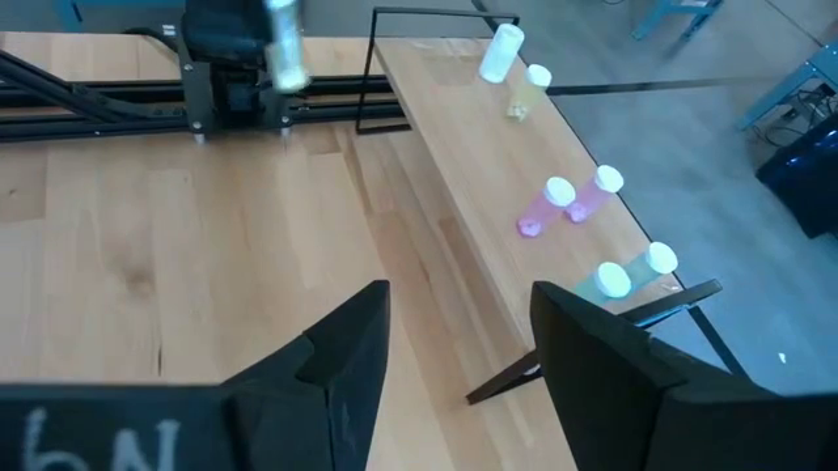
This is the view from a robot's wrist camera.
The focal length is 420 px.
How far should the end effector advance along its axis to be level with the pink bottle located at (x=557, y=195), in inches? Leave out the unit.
9.7
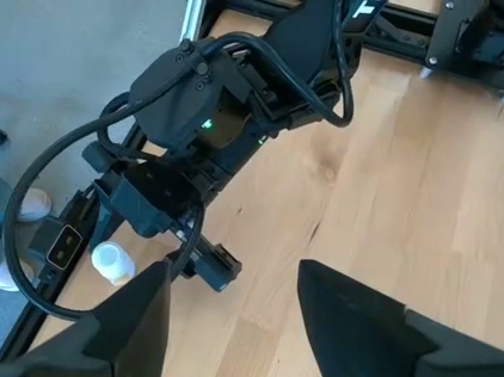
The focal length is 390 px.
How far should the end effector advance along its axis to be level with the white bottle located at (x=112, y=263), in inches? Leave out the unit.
9.6
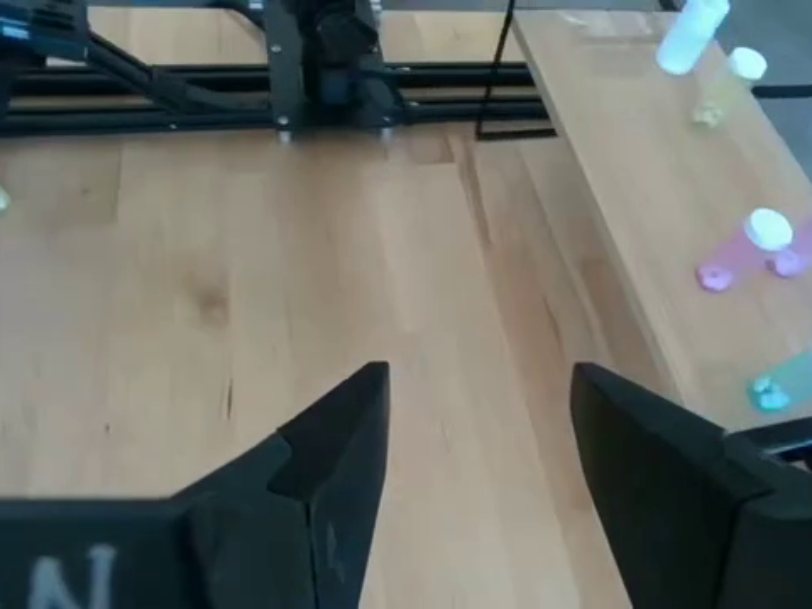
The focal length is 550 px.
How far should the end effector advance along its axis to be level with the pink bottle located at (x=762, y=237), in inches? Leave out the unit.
8.6
